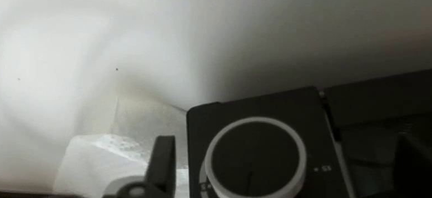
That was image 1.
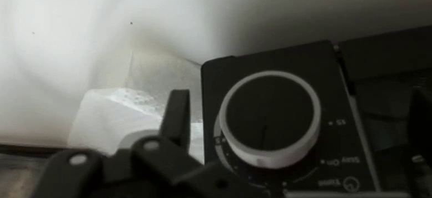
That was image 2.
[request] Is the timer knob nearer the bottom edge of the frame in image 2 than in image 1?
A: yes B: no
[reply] B
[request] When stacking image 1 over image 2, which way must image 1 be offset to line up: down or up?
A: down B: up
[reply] B
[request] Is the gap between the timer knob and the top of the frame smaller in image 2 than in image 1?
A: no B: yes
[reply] B
